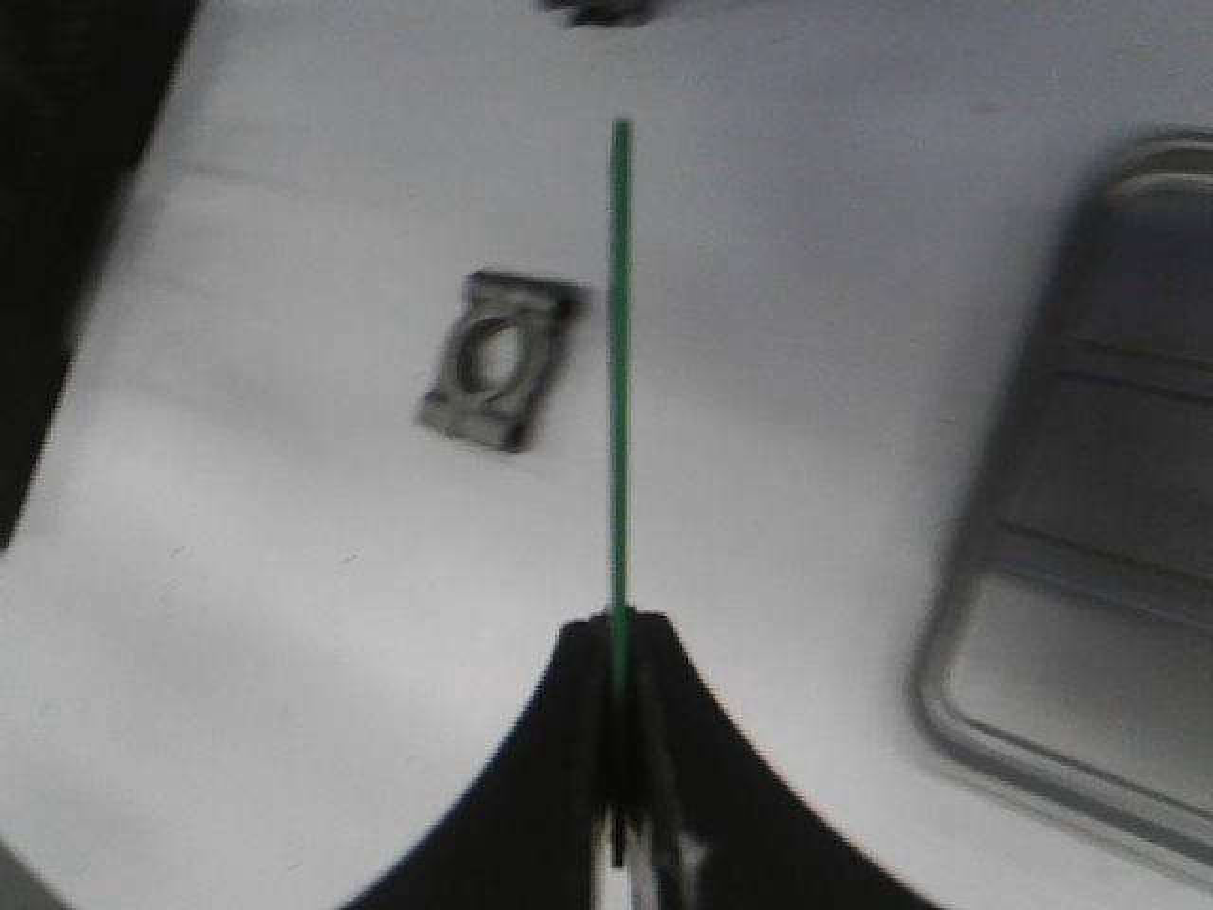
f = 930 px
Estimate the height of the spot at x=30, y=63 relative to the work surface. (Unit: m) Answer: Its height is 0.032 metres.
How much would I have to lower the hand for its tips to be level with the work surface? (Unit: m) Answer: The tips are 0.116 metres up.
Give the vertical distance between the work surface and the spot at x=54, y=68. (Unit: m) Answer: Its height is 0.024 metres.
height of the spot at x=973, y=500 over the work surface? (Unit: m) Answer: It's 0.000 metres up.
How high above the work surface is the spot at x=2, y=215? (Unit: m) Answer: Its height is 0.027 metres.
